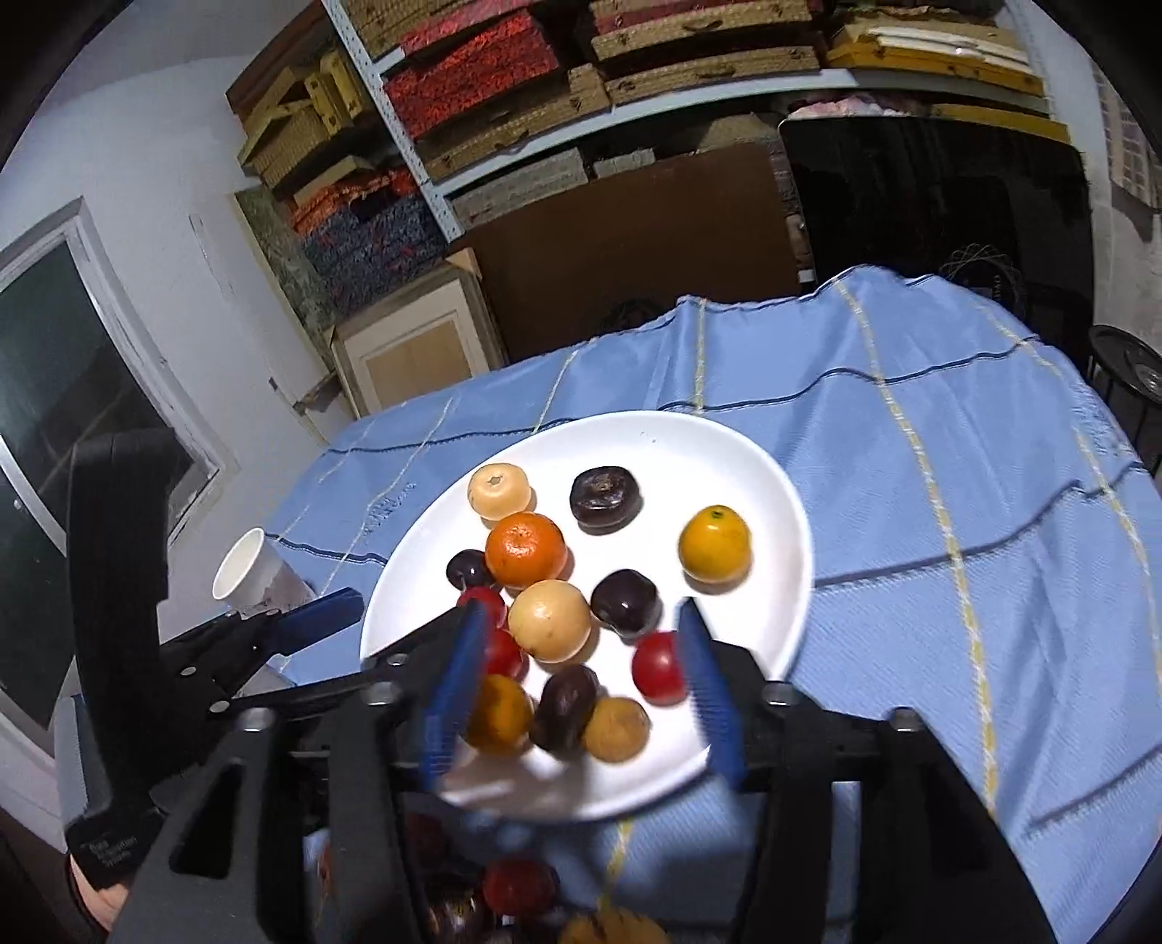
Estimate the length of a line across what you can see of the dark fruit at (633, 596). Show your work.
Actual size ≈ 2.8 cm
Endpoints: (610, 627), (647, 578)
Size in the image = √((647 − 610)² + (627 − 578)²) = 61 px
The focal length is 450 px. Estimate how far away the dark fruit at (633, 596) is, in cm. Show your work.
Distance = focal length × actual size / size in the image = 450 × 2.8 / 61 = 20.7 cm
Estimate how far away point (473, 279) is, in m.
1.100
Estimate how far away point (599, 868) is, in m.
0.139
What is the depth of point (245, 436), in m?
1.101
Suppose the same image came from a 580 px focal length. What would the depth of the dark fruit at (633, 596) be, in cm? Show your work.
Distance = focal length × actual size / size in the image = 580 × 2.8 / 61 = 26.6 cm
